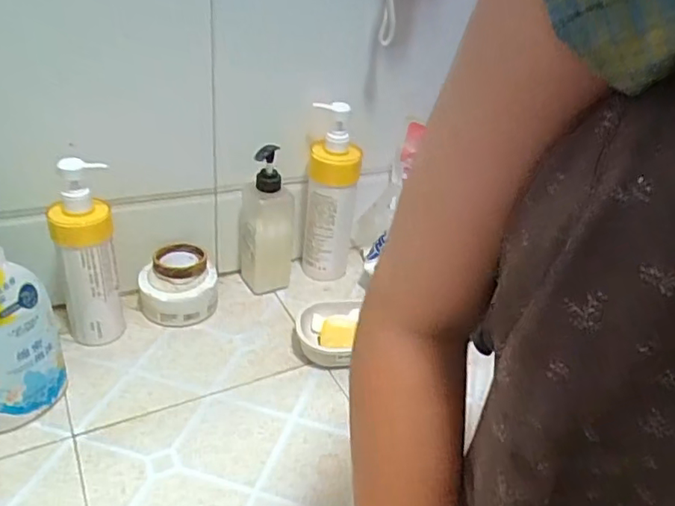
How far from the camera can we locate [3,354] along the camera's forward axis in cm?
58.8

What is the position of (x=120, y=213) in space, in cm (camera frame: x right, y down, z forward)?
(-29.5, -5.4, 79.9)

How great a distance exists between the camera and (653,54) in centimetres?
17.6

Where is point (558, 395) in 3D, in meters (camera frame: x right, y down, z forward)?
(0.087, 0.056, 0.217)

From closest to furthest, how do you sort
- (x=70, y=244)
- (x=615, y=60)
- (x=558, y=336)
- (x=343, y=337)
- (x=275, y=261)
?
(x=615, y=60)
(x=558, y=336)
(x=70, y=244)
(x=343, y=337)
(x=275, y=261)

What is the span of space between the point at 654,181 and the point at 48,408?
0.669 meters

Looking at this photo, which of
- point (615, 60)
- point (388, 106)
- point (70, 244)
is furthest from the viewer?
point (388, 106)

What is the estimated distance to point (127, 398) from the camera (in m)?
0.690

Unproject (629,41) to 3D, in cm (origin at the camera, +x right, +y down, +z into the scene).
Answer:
(9.7, -7.0, 18.2)

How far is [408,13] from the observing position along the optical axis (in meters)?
0.850

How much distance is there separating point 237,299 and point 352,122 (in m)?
0.390

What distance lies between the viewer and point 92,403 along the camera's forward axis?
0.676 meters

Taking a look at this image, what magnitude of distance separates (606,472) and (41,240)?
0.712m

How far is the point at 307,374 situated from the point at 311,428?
0.090 metres

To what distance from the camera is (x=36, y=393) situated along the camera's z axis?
642 mm

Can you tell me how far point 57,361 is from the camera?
2.171ft

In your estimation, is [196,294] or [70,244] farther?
[196,294]

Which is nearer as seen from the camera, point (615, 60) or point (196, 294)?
point (615, 60)

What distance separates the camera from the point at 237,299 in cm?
89.1

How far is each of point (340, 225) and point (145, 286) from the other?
29.8 cm

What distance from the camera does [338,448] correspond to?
648 millimetres

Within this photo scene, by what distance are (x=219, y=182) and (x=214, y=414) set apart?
1.145 ft

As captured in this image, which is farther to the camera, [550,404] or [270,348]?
[270,348]
